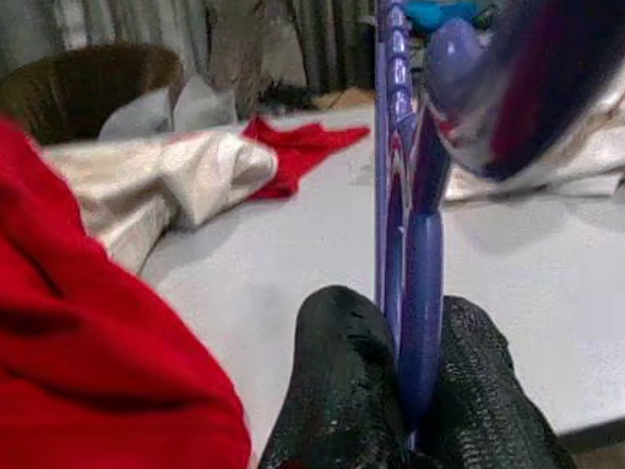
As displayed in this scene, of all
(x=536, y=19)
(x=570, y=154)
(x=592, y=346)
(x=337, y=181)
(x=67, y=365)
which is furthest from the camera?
(x=337, y=181)

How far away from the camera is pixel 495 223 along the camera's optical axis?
0.449 m

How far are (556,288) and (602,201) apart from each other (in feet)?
0.507

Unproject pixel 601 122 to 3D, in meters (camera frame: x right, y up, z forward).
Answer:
(0.234, 0.091, 0.469)

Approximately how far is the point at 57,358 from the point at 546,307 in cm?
25.7

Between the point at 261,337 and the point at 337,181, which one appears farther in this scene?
the point at 337,181

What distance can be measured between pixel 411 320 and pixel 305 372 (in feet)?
0.046

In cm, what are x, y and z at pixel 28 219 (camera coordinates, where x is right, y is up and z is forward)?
(-14.1, 0.7, 30.1)

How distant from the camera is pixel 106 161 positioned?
1.678ft

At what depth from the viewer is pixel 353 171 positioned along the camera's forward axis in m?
0.603

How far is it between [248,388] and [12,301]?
0.115 m

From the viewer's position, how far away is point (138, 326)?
0.262m

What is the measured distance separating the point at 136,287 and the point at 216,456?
9.4 centimetres

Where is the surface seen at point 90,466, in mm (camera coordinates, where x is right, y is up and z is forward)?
(-87, -91, 231)

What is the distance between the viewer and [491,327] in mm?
76

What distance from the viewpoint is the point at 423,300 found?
69mm

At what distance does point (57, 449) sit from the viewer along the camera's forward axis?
23.7cm

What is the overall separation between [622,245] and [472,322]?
0.375 m

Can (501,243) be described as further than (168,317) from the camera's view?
Yes

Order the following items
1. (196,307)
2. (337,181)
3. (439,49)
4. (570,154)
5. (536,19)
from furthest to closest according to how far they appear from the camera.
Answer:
(337,181)
(570,154)
(196,307)
(439,49)
(536,19)

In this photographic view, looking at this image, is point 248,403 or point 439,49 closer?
point 439,49

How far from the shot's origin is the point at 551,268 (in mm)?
377

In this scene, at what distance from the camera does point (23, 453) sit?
23.6cm
